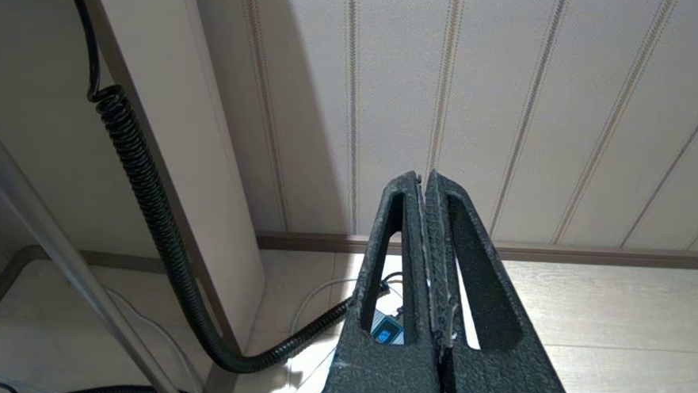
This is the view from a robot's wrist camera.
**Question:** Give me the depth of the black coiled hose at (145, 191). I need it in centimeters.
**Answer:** Maybe 48 centimeters.

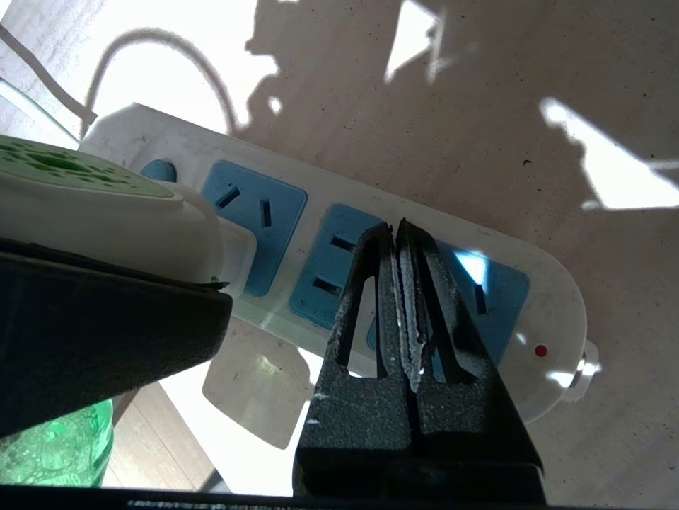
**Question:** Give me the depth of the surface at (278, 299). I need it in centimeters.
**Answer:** Maybe 14 centimeters.

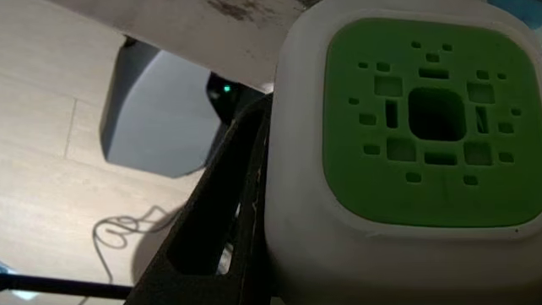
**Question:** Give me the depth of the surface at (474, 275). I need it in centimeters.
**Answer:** Maybe 8 centimeters.

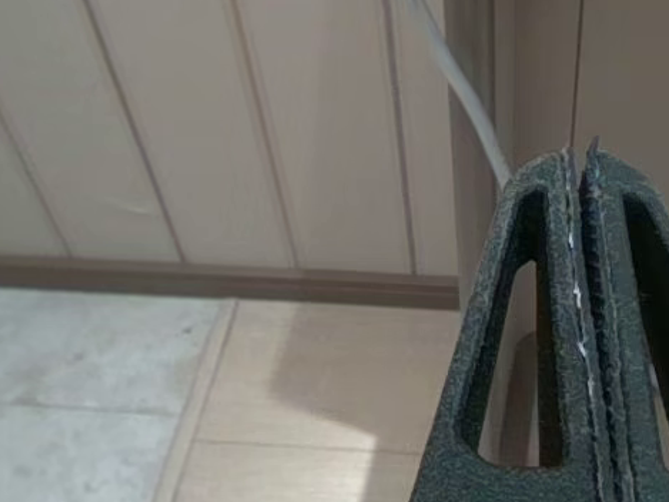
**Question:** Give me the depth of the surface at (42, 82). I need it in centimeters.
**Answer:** Maybe 88 centimeters.

